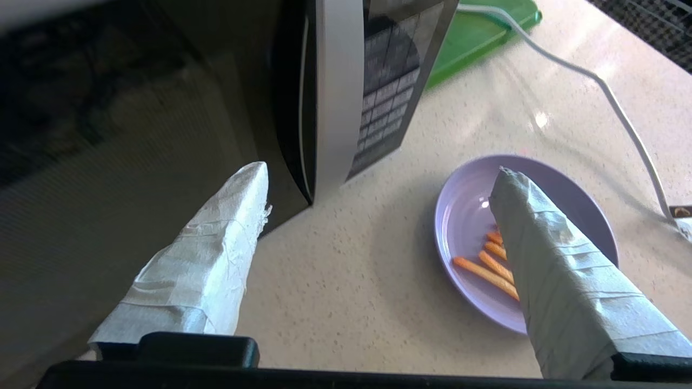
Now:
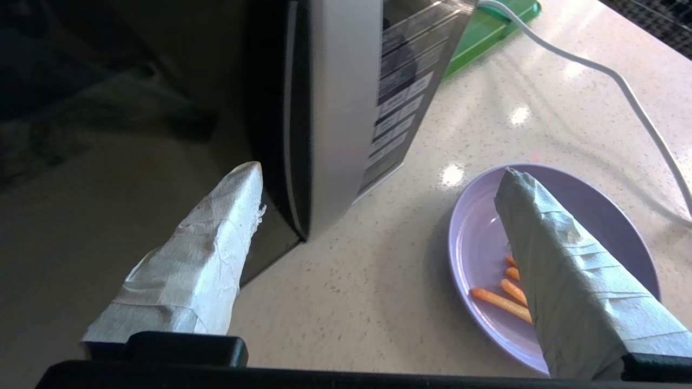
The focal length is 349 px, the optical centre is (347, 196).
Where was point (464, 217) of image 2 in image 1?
[452, 197]
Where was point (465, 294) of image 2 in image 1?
[447, 262]
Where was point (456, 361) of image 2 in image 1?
[435, 317]
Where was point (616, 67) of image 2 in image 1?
[608, 74]
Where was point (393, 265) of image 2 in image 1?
[387, 234]
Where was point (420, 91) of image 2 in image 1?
[410, 84]
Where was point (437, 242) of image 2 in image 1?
[427, 217]
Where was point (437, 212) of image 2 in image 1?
[429, 192]
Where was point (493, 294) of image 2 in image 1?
[471, 262]
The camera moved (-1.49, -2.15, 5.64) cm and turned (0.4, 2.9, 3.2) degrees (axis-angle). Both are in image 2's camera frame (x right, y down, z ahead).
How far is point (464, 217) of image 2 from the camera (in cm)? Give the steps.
In image 1: (452, 197)
Lens distortion: small
With the camera's turn undone = (452, 197) rotated by (-0.4, -2.9, -3.2) degrees = (433, 194)
Disparity in x = 433 - 464 = -31 px
Pixels from centre = 433 - 347 = 86 px
Depth = (focal length × move right - pixels from centre × move ahead) / disparity = (349 × (-1.49) - 86 × 5.64) / (-31) = (-520.01 - 485.04) / (-31) = -1005.05 / (-31) = 32.4 cm
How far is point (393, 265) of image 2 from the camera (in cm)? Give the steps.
In image 1: (387, 234)
Lens distortion: small
With the camera's turn undone = (387, 234) rotated by (-0.4, -2.9, -3.2) degrees = (371, 234)
Disparity in y = 234 - 265 = -31 px
Pixels from centre = 234 - 196 = 38 px
Depth = (focal length × move down - pixels from centre × move ahead) / disparity = (349 × (-2.15) - 38 × 5.64) / (-31) = (-750.35 - 214.32) / (-31) = -964.67 / (-31) = 31.1 cm
